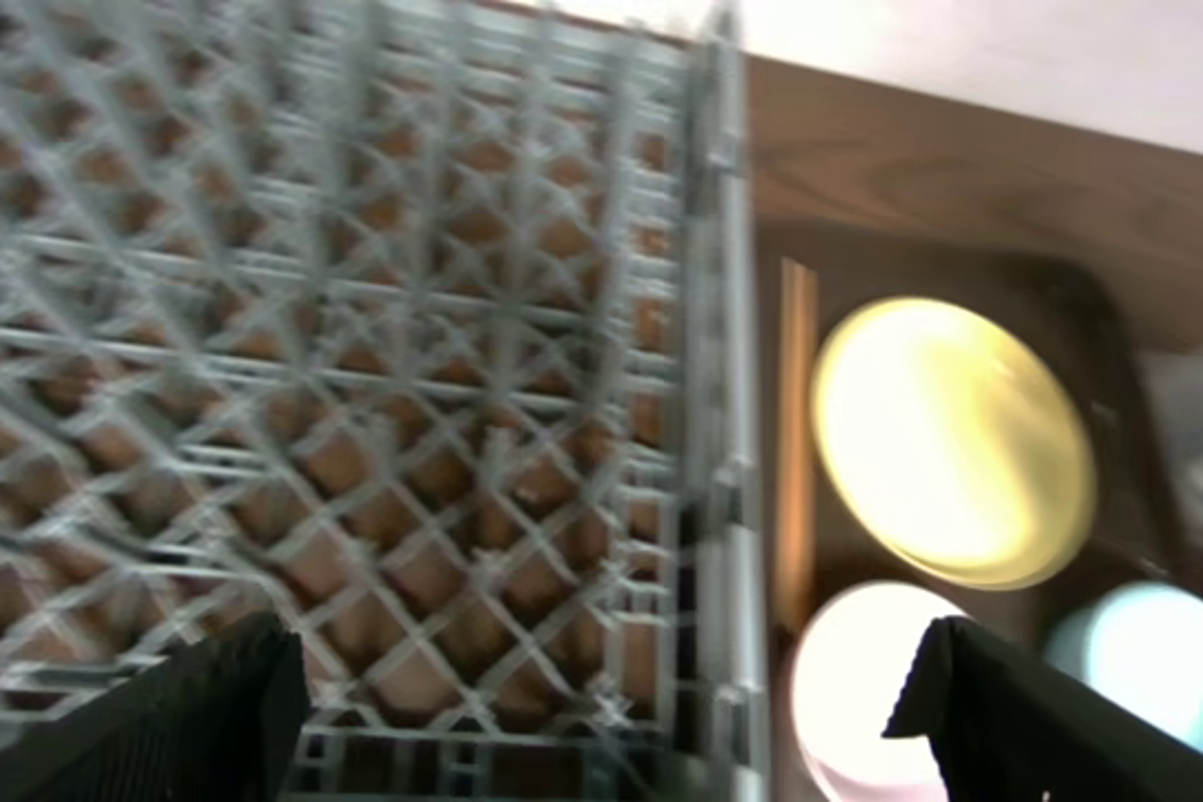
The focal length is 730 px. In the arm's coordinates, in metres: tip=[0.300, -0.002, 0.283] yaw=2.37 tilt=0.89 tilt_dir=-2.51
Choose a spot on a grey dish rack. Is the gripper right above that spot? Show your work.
Grey dish rack: at (317, 304)
Where the gripper would land: (474, 701)
Gap right in the image ≈ -0.102 m
Gap up in the image ≈ 0.202 m
Image right, in the arm's axes = (cos(yaw), sin(yaw)) = (cos(2.37), sin(2.37)) = (-0.717, 0.697)
Image up, in the arm's axes = (-sin(yaw), cos(yaw)) = (-0.697, -0.717)
Move = gap right × image right + gap up × image up = -0.102 × (-0.717, 0.697) + 0.202 × (-0.697, -0.717) = (-0.068, -0.216) m
Goal = tip + move = (0.300, -0.002) + (-0.068, -0.216) = (0.232, -0.218) m
Length of the move = √((-0.068)² + (-0.216)²) = 0.226 m
Lined up (within 0.02 m)? 0.226 ≥ 0.02, so no
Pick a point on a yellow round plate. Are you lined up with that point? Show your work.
Yellow round plate: at (952, 435)
Where the gripper would land: (474, 701)
Gap right in the image ≈ 0.294 m
Gap up in the image ≈ 0.163 m
Image right, in the arm's axes = (cos(yaw), sin(yaw)) = (cos(2.37), sin(2.37)) = (-0.717, 0.697)
Image up, in the arm's axes = (-sin(yaw), cos(yaw)) = (-0.697, -0.717)
Move = gap right × image right + gap up × image up = 0.294 × (-0.717, 0.697) + 0.163 × (-0.697, -0.717) = (-0.324, 0.088) m
Goal = tip + move = (0.300, -0.002) + (-0.324, 0.088) = (-0.024, 0.086) m
Length of the move = √((-0.324)² + 0.088²) = 0.336 m
Lined up (within 0.02 m)? 0.336 ≥ 0.02, so no
